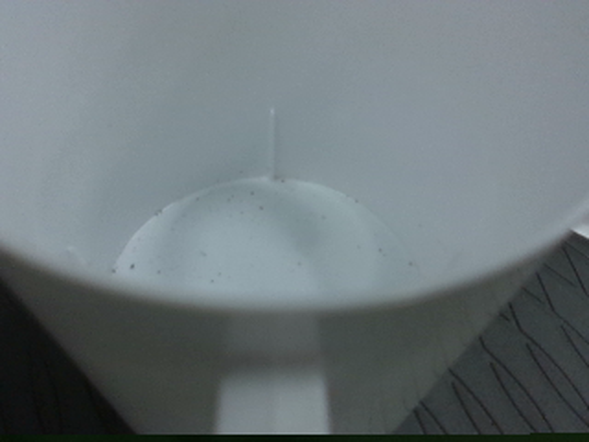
Is it point (554,280) or point (137,192) that's closer to the camera? point (137,192)
Find the distance between point (462,356) and the camera. Give it in cm. Digits only. 12.1
how far away is point (245,21) from the camera in this shot
Give it in cm. Digits only. 9.9
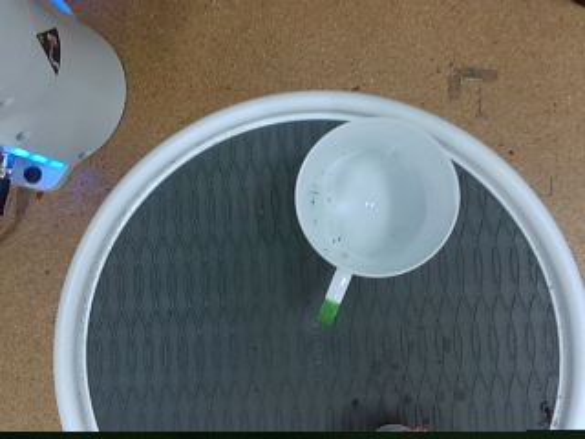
Is it point (366,149) or point (457,116) that's closer to the camera? point (366,149)
Find the distance between point (403,64) and the camera. Give it in cm. Digits only. 51.7
how far away is point (8,132) from the camera in this shot
Give it in cm. Digits only. 43.0
